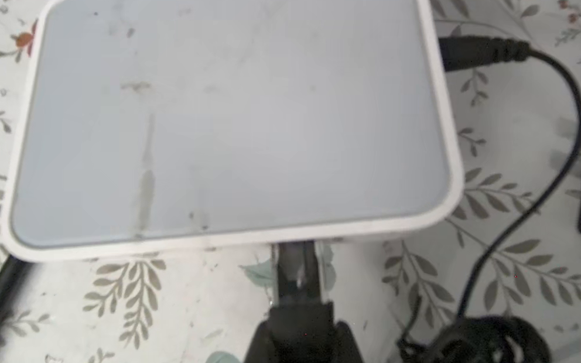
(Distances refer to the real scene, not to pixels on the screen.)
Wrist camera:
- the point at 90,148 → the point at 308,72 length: 5.7 centimeters.
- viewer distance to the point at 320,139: 9.0 centimeters.
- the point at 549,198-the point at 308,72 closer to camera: The point at 308,72.
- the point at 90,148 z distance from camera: 10.1 centimeters.
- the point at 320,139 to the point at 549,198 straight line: 11.2 centimeters.
